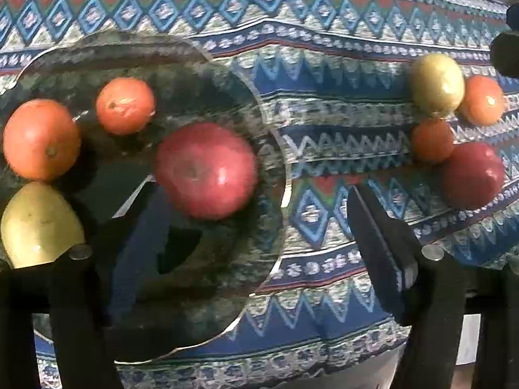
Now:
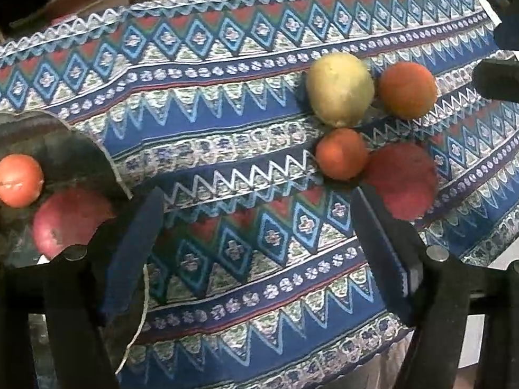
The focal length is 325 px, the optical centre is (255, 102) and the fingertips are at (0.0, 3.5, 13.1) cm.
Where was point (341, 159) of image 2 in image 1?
[436, 144]
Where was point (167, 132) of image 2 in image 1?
[298, 87]
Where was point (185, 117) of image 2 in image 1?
[313, 77]
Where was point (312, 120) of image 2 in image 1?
[409, 107]
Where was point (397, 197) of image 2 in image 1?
[471, 188]
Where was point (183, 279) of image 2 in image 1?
[301, 230]
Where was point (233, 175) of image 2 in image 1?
[348, 139]
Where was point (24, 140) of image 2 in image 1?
[129, 67]
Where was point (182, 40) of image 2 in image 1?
[309, 8]
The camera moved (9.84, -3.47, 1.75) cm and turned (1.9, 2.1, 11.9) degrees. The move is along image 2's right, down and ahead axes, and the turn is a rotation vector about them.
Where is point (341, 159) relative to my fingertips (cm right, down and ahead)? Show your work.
Same point in image 1: (436, 144)
Lens distortion: too large to triangulate
Estimated depth ≈ 26.6 cm
Right of the camera ≈ 7.3 cm
Down from the camera ≈ 4.8 cm
Offset = (right, down, depth) - fingertips = (7.3, 4.8, 26.6) - (0.0, 3.5, 13.1) = (7.3, 1.3, 13.5) cm
Between the fingers? no
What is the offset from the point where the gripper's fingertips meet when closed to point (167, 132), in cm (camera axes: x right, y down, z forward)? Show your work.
Same point in image 1: (298, 87)
Lens distortion: small
Corrected for the turn = (298, 87) rotated by (-1.9, -2.1, -11.9) degrees = (283, 90)
Shift in x = 283 - 167 = 116 px
Pixels from centre = 283 - 255 = 28 px
Depth = (focal length · move right - pixels from centre · move ahead) / shift = (325 · 9.84 - 28 · 1.75) / 116 = (3198 - 49) / 116 = 3149 / 116 = 27.1 cm
Right of the camera ≈ -7.5 cm
Down from the camera ≈ 2.6 cm
Offset = (right, down, depth) - fingertips = (-7.5, 2.6, 27.1) - (0.0, 3.5, 13.1) = (-7.5, -0.9, 14.0) cm
Between the fingers? no
